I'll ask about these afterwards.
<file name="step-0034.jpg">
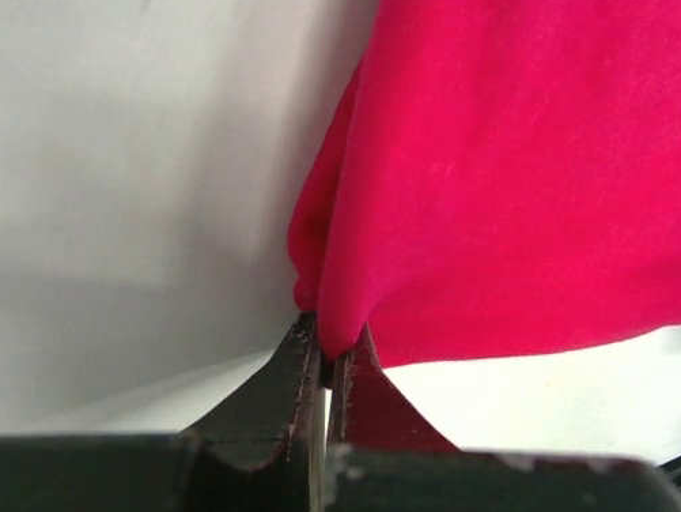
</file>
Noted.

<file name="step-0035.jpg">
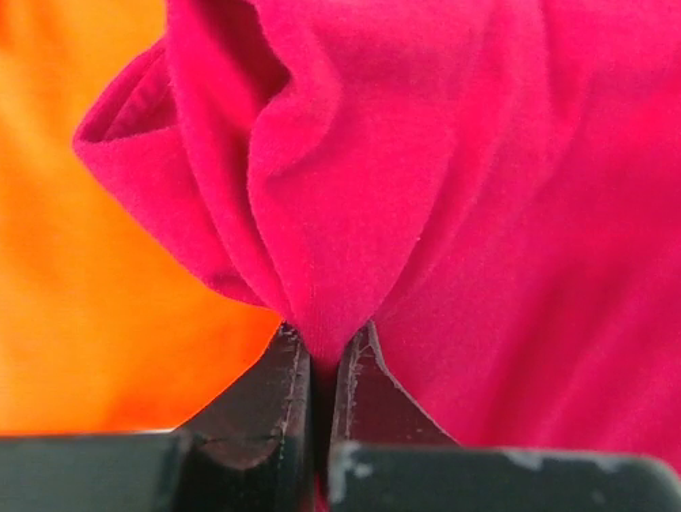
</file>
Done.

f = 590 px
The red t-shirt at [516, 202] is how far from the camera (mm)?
Its depth is about 169 millimeters.
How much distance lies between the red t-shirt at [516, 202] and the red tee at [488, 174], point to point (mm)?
Somewhere around 16 millimeters.
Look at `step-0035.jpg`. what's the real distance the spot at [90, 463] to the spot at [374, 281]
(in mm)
89 millimeters
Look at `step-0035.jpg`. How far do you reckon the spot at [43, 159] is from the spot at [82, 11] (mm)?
Straight line: 55 millimeters.
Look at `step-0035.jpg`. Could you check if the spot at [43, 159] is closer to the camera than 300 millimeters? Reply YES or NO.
YES
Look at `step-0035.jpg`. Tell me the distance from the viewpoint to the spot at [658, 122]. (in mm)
About 184 millimeters from the camera.
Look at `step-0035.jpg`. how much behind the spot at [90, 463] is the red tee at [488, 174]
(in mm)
Depth difference is 126 millimeters.
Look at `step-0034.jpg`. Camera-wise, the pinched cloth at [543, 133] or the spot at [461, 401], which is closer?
That would be the pinched cloth at [543, 133].
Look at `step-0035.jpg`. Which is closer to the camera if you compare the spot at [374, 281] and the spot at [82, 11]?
That's the spot at [374, 281].
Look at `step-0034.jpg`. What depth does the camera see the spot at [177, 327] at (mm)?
132 millimeters.
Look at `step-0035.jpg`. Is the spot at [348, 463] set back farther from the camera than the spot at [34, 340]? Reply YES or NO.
NO
